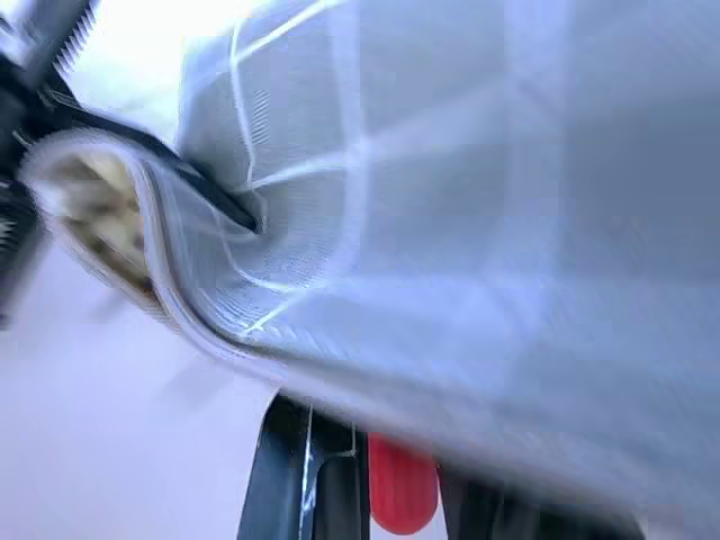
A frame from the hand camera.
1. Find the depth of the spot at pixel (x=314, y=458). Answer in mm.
60
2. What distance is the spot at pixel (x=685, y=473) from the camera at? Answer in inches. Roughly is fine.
4
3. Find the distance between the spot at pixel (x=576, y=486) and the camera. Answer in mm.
98
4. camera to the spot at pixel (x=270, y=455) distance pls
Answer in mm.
63
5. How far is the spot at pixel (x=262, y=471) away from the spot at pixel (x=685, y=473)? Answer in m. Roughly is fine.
0.09
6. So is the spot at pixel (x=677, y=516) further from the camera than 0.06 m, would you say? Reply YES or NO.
YES
